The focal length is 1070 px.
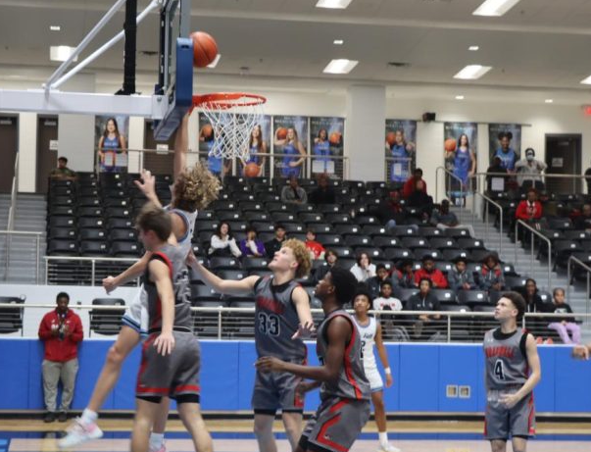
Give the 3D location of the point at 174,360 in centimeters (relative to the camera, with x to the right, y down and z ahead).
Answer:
(-82, 91, 726)

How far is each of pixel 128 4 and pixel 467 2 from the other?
13.6 metres

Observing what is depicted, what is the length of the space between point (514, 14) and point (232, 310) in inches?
385

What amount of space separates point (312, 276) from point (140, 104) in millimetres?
10209

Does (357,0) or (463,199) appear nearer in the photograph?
(357,0)

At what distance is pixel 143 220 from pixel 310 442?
1.87 metres

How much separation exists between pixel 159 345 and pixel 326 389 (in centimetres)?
111

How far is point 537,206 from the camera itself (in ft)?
81.8

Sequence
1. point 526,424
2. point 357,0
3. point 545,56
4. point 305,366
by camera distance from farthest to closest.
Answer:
point 545,56 → point 357,0 → point 526,424 → point 305,366

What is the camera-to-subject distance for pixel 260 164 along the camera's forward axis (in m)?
30.4

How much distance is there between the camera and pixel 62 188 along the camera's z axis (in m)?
23.9

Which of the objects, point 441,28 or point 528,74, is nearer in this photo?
point 441,28

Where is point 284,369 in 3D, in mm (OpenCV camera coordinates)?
(-65, 867, 6477)

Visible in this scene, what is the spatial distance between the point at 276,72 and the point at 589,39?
8.80 metres

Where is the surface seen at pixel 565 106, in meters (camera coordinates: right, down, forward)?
(8.70, -3.85, 35.07)

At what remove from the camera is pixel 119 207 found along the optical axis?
22.2 meters

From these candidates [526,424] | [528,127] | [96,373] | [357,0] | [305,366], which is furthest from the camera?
[528,127]

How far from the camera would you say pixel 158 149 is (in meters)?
30.7

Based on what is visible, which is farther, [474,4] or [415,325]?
[474,4]

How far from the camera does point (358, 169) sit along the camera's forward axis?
1161 inches

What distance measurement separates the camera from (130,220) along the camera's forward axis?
844 inches

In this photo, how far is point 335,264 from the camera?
1826 centimetres

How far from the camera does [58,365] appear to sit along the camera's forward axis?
53.2ft
